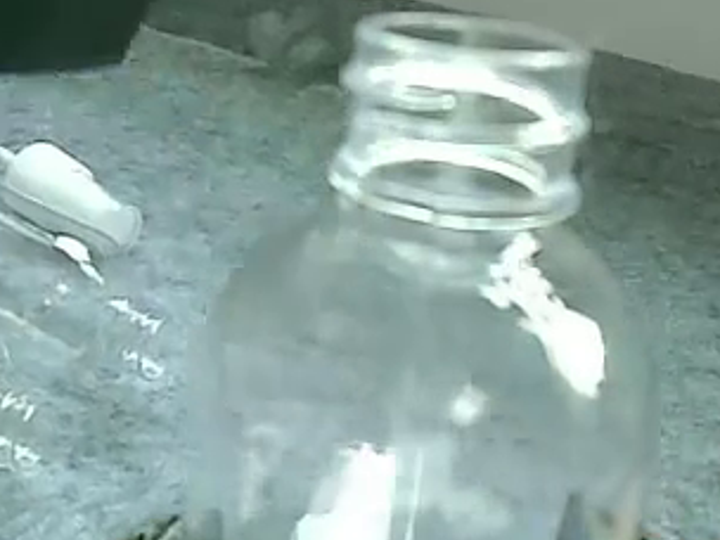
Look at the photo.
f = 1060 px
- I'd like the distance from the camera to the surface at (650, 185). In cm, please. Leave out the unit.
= 37.9
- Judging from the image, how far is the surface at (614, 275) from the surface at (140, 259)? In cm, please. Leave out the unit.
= 14.7
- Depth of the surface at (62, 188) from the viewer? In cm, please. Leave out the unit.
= 31.9
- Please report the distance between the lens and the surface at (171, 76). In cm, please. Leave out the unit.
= 41.8
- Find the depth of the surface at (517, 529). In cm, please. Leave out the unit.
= 10.2
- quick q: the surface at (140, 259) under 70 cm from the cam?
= yes
